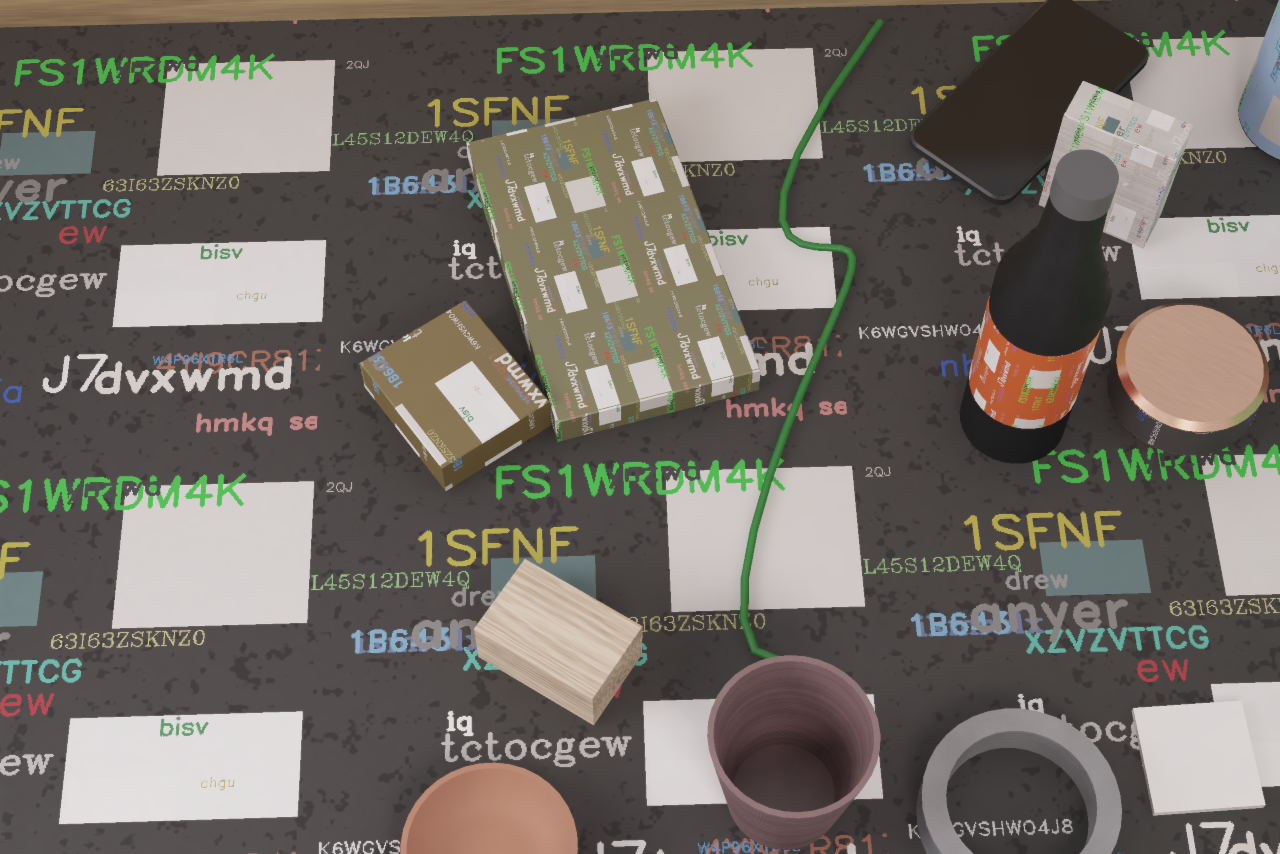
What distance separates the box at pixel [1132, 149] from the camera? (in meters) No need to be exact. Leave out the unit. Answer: 1.20
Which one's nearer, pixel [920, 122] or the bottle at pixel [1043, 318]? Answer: bottle at pixel [1043, 318]
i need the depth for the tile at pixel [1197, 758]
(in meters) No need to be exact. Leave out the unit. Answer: 1.10
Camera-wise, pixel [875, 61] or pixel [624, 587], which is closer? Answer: pixel [624, 587]
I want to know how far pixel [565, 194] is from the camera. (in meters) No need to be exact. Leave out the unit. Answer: 1.25
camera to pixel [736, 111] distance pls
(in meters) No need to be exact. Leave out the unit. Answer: 1.31
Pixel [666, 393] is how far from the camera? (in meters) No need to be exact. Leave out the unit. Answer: 1.19
